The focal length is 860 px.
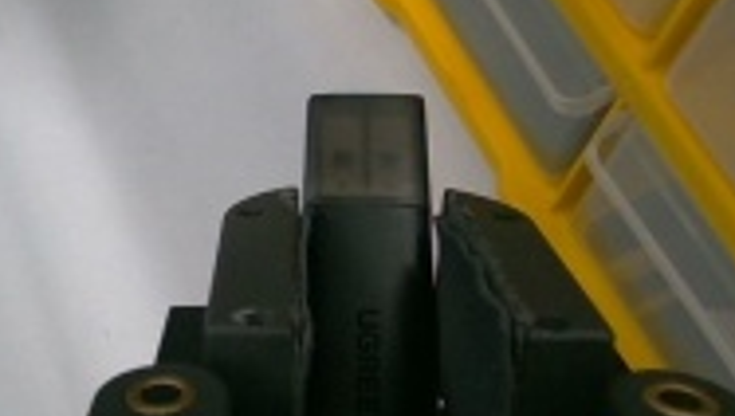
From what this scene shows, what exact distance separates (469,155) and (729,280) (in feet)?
0.453

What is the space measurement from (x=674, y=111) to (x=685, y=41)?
0.019 metres

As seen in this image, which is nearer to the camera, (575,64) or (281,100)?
(575,64)

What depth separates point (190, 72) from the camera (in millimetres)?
345

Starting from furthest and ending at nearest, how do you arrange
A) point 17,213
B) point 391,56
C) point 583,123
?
point 391,56, point 17,213, point 583,123

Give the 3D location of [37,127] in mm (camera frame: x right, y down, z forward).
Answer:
(-133, -33, 333)

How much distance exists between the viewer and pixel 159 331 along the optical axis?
0.306m

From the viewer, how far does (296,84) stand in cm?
34.4

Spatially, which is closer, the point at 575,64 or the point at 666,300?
the point at 575,64

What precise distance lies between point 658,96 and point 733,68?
0.091ft

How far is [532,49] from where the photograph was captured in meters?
0.241

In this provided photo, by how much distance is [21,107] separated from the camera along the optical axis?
337mm

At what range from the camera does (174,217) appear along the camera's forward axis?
1.056 feet

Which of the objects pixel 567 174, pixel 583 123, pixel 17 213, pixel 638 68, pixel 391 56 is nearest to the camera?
pixel 638 68

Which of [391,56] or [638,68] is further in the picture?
[391,56]

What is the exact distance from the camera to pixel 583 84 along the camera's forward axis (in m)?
0.231

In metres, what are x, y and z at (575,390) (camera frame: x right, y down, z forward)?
(0.016, 0.014, 0.069)

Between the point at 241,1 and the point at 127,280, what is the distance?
0.128 m

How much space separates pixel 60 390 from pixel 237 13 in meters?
0.167

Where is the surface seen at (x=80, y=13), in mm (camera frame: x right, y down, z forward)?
(-122, -83, 353)

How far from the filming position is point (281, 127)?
337mm

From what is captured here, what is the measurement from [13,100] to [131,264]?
90 millimetres

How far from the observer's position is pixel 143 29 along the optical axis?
0.351 m
